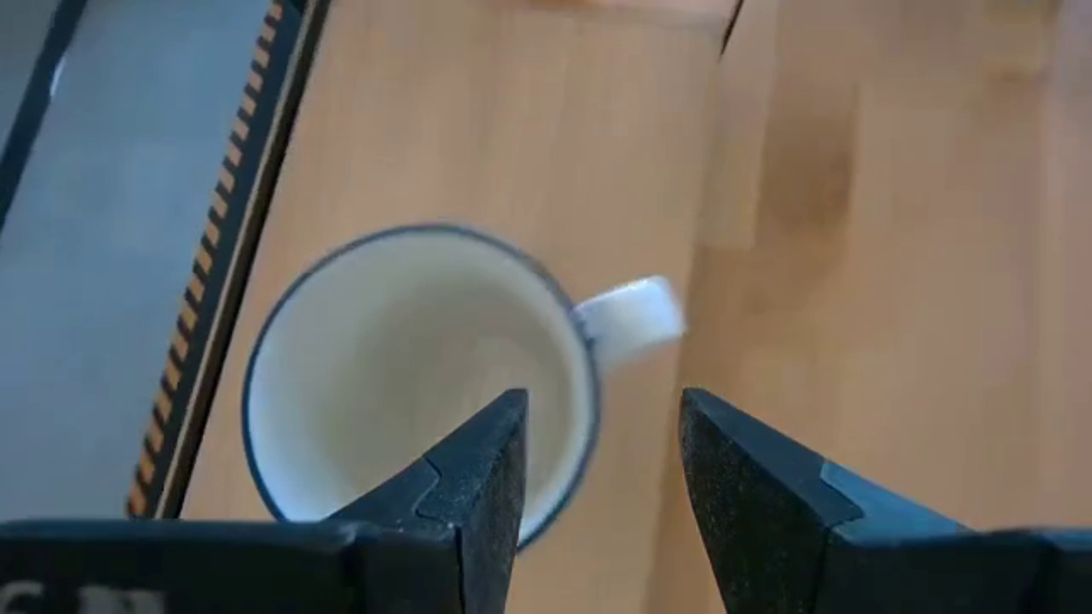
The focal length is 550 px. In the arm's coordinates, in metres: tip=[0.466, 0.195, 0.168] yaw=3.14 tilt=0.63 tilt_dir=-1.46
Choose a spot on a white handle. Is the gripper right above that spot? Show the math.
White handle: pixel (635, 321)
Spot straight below the gripper: (602, 418)
Gap right in the picture ≈ 0.010 m
Gap up in the picture ≈ 0.024 m
Picture right, in the arm's axes = (cos(yaw), sin(yaw)) = (cos(3.14), sin(3.14)) = (-1.000, 0.002)
Picture up, in the arm's axes = (-sin(yaw), cos(yaw)) = (-0.002, -1.000)
Move = gap right × picture right + gap up × picture up = 0.010 × (-1.000, 0.002) + 0.024 × (-0.002, -1.000) = (-0.010, -0.024) m
New position = tip + move = (0.466, 0.195) + (-0.010, -0.024) = (0.456, 0.171) m
Distance to move = √((-0.010)² + (-0.024)²) = 0.026 m
Lined up (within 0.02 m)? 0.026 ≥ 0.02, so no
